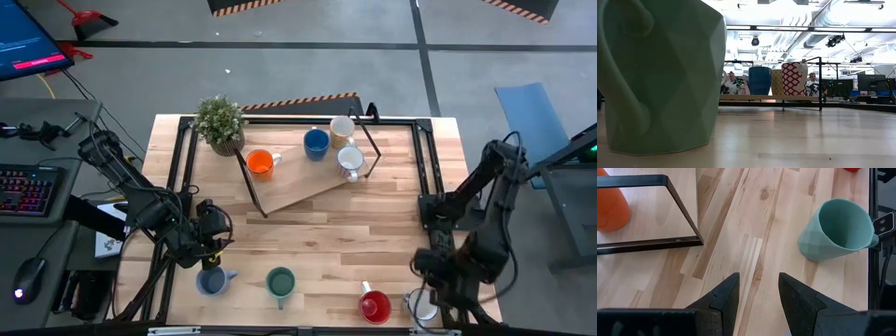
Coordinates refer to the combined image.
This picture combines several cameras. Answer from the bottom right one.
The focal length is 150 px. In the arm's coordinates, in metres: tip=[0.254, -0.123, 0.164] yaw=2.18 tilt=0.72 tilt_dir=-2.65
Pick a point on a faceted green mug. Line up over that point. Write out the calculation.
Faceted green mug: pixel (837, 228)
Spot straight below the gripper: (744, 298)
Offset right in the image ≈ 0.172 m
Offset up in the image ≈ 0.123 m
Image right, in the arm's axes = (cos(yaw), sin(yaw)) = (cos(2.18), sin(2.18)) = (-0.572, 0.820)
Image up, in the arm's axes = (-sin(yaw), cos(yaw)) = (-0.820, -0.572)
Move = offset right * image right + offset up * image up = 0.172 * (-0.572, 0.820) + 0.123 * (-0.820, -0.572) = (-0.199, 0.071) m
Target = tip + move = (0.254, -0.123) + (-0.199, 0.071) = (0.055, -0.052) m
Distance to move = sqrt((-0.199)^2 + 0.071^2) = 0.211 m
Lined up already (within 0.02 m)? 0.211 >= 0.02, so no
